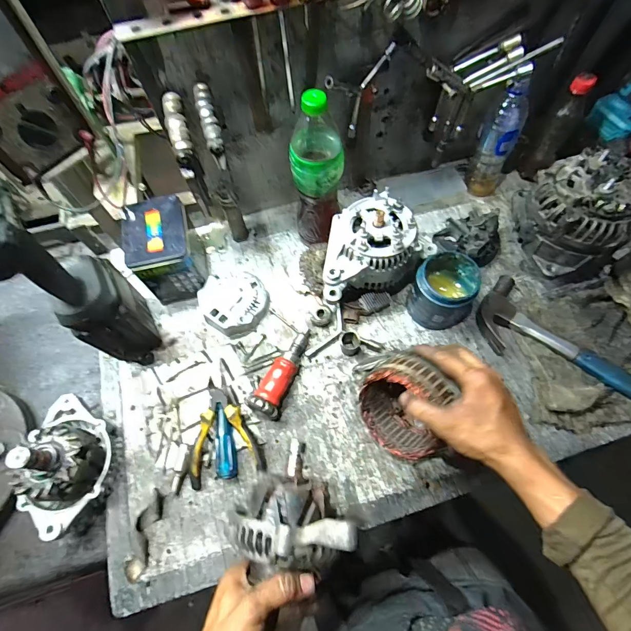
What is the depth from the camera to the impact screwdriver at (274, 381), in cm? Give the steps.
Edges: (307, 331), (271, 420)
Actual size across the line of sight ≈ 14.8 cm
Apparent size = √((307 - 271)² + (420 - 331)²) = 96 px
Focal length ≈ 350 px
Depth = focal length · actual size / apparent size = 350 · 14.8 / 96 = 54.0 cm
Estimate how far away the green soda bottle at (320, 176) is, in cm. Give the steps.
Edges: (306, 89), (327, 241)
Actual size across the line of sight ≈ 23.5 cm
Apparent size = √((327 - 306)² + (241 - 89)²) = 153 px
Depth = focal length · actual size / apparent size = 350 · 23.5 / 153 = 53.8 cm
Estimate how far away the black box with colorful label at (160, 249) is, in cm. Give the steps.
Edges: (144, 200), (181, 301)
Actual size across the line of sight ≈ 18.1 cm
Apparent size = √((181 - 144)² + (301 - 200)²) = 108 px
Depth = focal length · actual size / apparent size = 350 · 18.1 / 108 = 58.7 cm
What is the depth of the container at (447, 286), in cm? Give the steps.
Edges: (444, 251), (444, 329)
Actual size across the line of sight ≈ 12.6 cm
Apparent size = 329 - 251 = 78 px
Depth = focal length · actual size / apparent size = 350 · 12.6 / 78 = 56.5 cm
